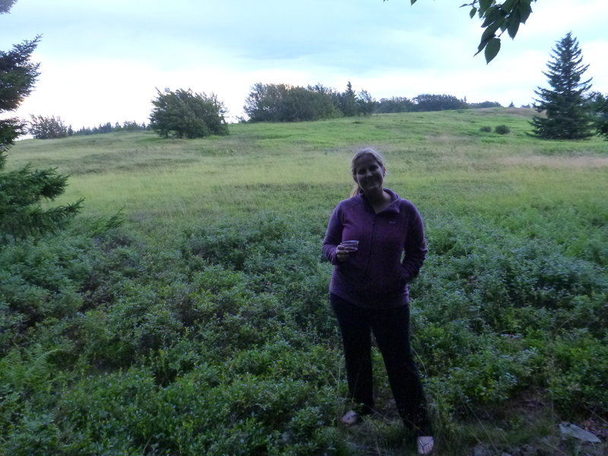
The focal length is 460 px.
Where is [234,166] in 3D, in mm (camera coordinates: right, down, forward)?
(-2909, -2560, 19234)

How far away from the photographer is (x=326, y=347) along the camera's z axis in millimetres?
4699

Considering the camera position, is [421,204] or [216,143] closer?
[421,204]

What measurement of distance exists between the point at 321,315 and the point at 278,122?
159ft

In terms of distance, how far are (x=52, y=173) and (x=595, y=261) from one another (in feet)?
26.0

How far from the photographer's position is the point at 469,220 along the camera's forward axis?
8945 millimetres

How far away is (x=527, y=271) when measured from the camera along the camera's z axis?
5723 mm

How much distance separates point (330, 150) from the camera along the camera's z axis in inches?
922

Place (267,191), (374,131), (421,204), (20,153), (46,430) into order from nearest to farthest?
(46,430)
(421,204)
(267,191)
(20,153)
(374,131)

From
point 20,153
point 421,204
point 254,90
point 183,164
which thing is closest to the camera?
point 421,204

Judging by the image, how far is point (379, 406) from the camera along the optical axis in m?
3.74

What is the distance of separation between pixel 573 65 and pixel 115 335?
3162 cm

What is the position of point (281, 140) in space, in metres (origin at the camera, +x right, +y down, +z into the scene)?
(-1.42, -5.51, 29.11)

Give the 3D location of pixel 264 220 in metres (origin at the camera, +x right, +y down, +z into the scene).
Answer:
(-0.77, -0.14, 9.05)

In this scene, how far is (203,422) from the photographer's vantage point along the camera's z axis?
3281mm

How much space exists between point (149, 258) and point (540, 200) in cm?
847

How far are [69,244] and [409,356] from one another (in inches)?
268

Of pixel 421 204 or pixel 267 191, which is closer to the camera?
pixel 421 204

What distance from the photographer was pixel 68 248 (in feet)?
25.4

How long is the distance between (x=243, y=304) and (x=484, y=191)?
870cm

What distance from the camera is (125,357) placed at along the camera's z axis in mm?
4742

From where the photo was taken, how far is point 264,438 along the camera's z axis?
3.15 m
